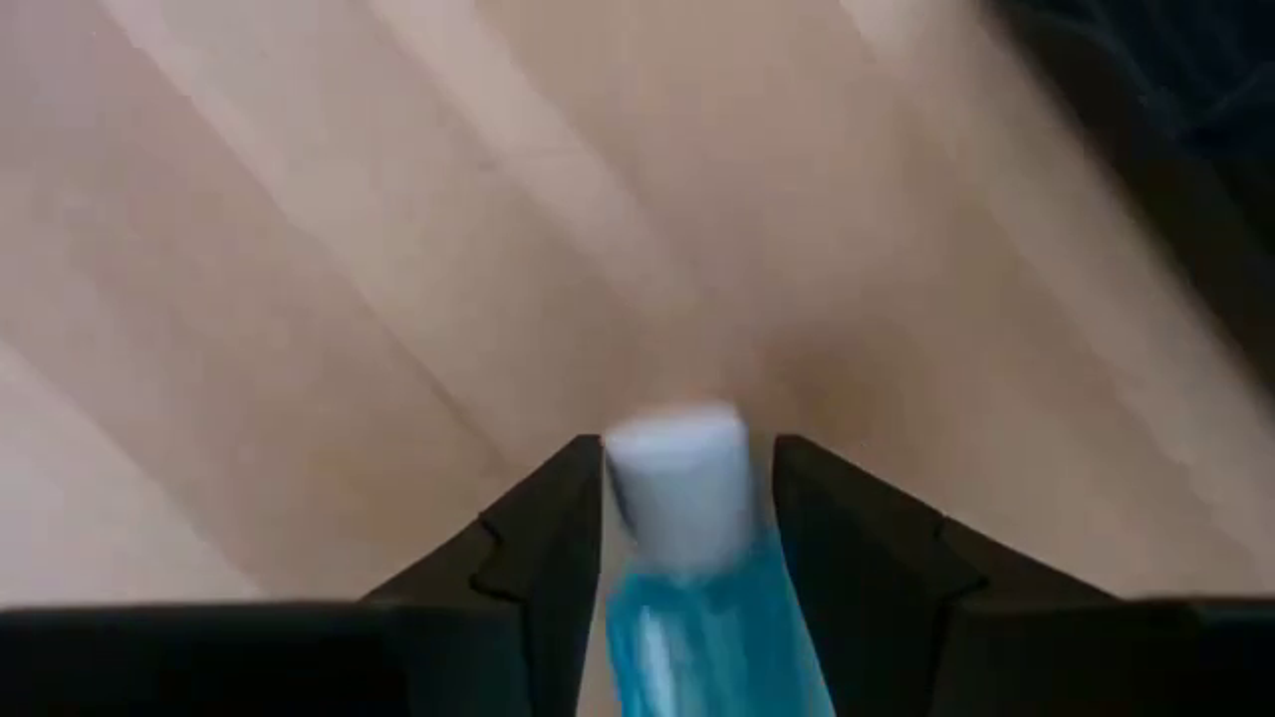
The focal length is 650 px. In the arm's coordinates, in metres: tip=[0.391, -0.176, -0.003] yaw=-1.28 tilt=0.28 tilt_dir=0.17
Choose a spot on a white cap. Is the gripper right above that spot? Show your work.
White cap: at (674, 451)
Going straight down, the gripper lands at: (697, 462)
Offset right in the image: about -0.003 m
Offset up in the image: about 0.003 m
Image right, in the arm's axes = (cos(yaw), sin(yaw)) = (cos(-1.28), sin(-1.28)) = (0.287, -0.958)
Image up, in the arm's axes = (-sin(yaw), cos(yaw)) = (0.958, 0.287)
Move = offset right * image right + offset up * image up = -0.003 * (0.287, -0.958) + 0.003 * (0.958, 0.287) = (0.002, 0.004) m
Target = tip + move = (0.391, -0.176) + (0.002, 0.004) = (0.393, -0.172) m
Length of the move = sqrt(0.002^2 + 0.004^2) = 0.004 m
Lined up (within 0.02 m)? 0.004 < 0.02, so yes
